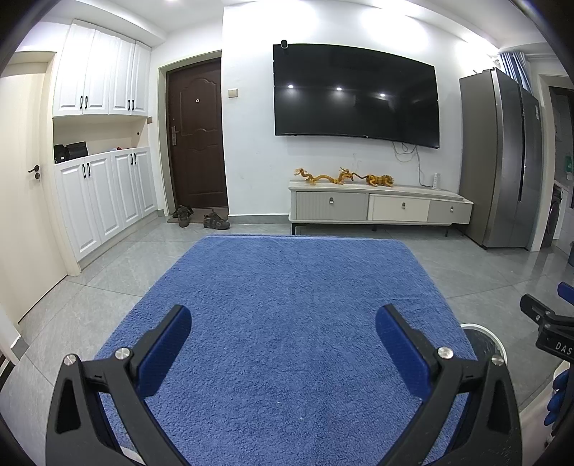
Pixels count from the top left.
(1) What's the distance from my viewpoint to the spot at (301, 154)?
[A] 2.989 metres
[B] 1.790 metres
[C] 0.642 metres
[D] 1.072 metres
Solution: B
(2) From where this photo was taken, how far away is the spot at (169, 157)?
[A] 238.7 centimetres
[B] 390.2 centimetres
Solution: A
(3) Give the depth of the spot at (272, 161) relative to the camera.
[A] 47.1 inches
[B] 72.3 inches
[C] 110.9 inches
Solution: B
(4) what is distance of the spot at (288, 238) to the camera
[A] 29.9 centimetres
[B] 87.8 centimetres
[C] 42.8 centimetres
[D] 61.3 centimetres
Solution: D
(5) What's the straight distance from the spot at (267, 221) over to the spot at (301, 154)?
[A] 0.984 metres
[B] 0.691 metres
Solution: B
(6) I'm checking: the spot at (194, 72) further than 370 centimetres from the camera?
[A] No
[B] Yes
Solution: A
